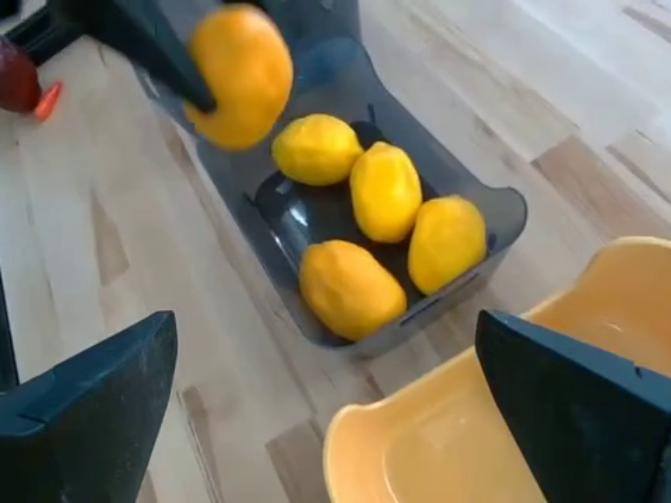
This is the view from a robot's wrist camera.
**If we only count the gripper's forward direction, how far is the yellow lemon at (385,180) from the fingertips (centimetres)?**
roughly 20.4 cm

**The yellow lemon at (385,180) sideways from the fingers: how far (centimetres)?**
5.0 cm right

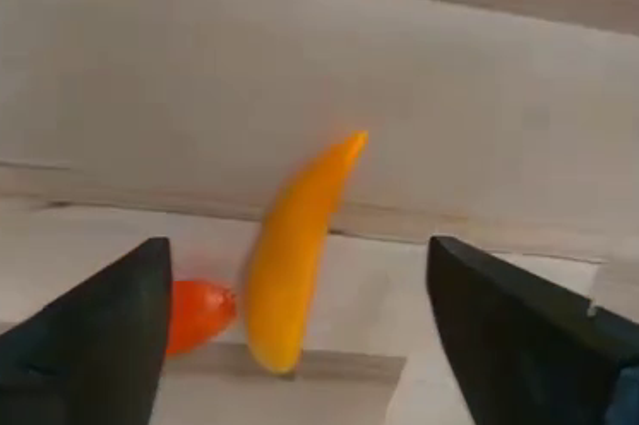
**If we only count the gripper's forward direction, how far is the orange pepper at (204,302) from the fingertips (centimetres)?**
roughly 0.9 cm

**The orange pepper at (204,302) sideways from the fingers: how far (centimetres)?**
2.3 cm left

